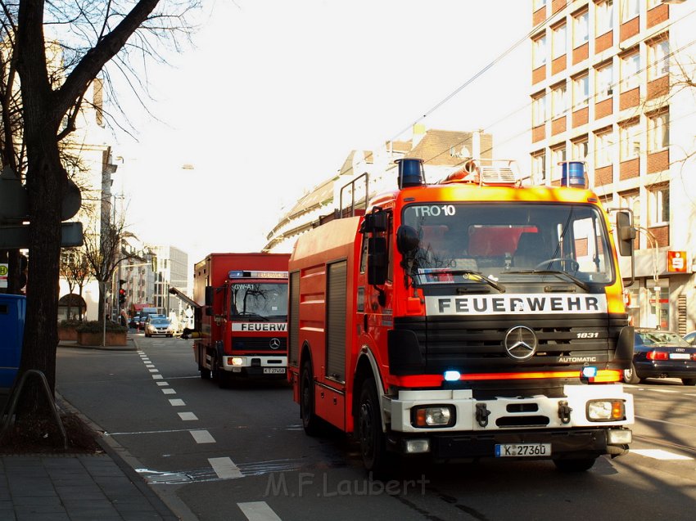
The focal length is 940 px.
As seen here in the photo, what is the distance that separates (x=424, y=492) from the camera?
8.15 m

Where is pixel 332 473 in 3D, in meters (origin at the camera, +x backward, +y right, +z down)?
(-9.30, -0.16, 2.12)

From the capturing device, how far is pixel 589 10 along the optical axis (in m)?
45.5

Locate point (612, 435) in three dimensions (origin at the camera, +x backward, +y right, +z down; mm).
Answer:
(-8047, 2264, 1502)

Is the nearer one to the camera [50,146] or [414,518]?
[414,518]

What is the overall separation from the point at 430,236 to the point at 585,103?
39.4 metres

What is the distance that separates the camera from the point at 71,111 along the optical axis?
12.8 metres

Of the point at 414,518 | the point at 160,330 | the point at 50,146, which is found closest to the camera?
the point at 414,518

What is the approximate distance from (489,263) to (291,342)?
235 inches

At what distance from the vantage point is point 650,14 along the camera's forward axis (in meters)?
40.0

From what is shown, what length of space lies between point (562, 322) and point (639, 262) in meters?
34.7

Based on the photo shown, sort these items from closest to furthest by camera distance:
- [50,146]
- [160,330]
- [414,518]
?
[414,518] → [50,146] → [160,330]

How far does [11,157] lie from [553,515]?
1593 centimetres

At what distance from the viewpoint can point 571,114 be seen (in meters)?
46.6

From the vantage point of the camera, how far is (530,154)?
168 ft

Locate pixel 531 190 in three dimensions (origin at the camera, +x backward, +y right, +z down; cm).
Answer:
(-871, 171, -65)

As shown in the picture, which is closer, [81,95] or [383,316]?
[383,316]

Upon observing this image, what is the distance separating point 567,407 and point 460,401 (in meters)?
0.94

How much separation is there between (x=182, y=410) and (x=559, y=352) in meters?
9.22

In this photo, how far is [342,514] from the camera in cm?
729

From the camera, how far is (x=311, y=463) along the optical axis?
10031mm

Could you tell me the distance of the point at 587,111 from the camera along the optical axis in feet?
148
